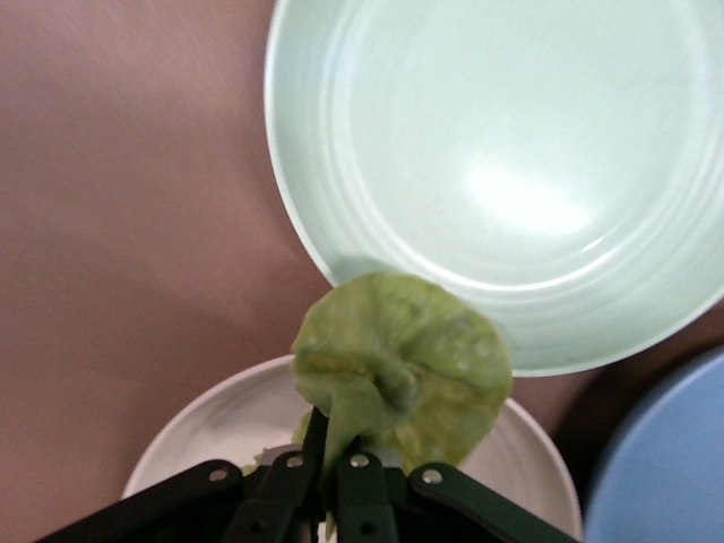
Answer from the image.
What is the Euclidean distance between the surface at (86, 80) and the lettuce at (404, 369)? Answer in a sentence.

The surface at (86, 80) and the lettuce at (404, 369) are 166 mm apart.

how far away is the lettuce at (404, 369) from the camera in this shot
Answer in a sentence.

The lettuce at (404, 369) sits 148 mm from the camera.

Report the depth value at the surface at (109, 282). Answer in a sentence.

The distance between the lens and the surface at (109, 282) is 187 mm.

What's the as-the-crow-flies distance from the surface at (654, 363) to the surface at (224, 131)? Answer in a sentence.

The surface at (654, 363) and the surface at (224, 131) are 217 mm apart.

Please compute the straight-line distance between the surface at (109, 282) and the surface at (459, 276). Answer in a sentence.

The segment joining the surface at (109, 282) and the surface at (459, 276) has a length of 149 mm.

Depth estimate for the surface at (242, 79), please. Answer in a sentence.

In camera coordinates, the surface at (242, 79) has a depth of 174 mm.

